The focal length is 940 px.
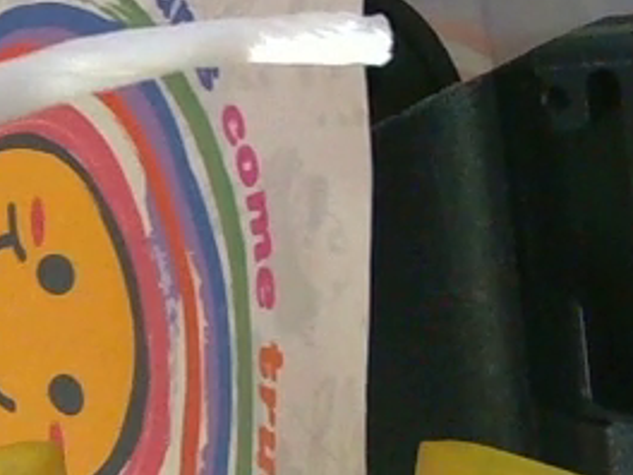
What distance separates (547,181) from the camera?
10.7 cm

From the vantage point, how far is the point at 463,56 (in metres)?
0.445

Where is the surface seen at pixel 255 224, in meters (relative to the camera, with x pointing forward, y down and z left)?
(0.106, -0.002, 0.007)

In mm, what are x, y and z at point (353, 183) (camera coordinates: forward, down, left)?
(97, -6, -4)

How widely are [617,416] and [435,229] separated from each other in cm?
2.9

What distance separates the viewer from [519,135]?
0.106 metres

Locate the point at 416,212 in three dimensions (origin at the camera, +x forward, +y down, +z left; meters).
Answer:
(0.109, -0.003, -0.011)

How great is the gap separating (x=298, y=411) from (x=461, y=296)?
0.073 feet

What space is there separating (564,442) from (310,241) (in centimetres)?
3.9

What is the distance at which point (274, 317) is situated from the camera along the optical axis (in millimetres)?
107

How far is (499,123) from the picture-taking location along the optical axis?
0.106 m

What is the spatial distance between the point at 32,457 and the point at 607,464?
0.064 m

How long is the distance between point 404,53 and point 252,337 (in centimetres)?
9.5

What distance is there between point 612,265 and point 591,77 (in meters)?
0.021

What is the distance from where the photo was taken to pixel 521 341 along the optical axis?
0.369ft

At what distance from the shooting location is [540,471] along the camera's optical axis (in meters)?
0.087

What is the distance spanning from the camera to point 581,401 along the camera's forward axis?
0.111 m

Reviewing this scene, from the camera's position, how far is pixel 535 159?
106 mm
